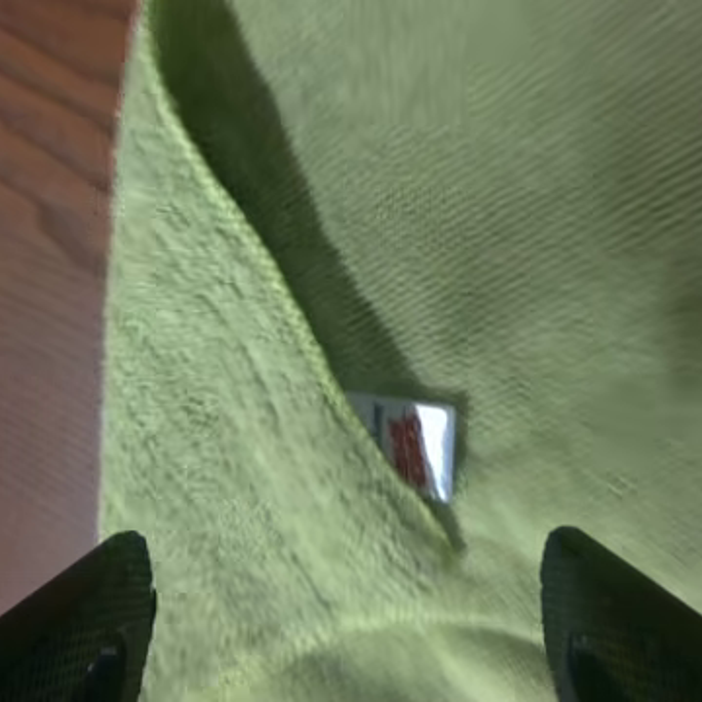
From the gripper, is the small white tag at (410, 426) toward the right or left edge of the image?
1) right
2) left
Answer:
1
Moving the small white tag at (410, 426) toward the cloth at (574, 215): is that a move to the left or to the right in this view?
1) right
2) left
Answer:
1
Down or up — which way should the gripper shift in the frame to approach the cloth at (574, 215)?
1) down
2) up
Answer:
2
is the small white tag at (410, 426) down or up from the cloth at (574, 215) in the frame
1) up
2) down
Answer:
2
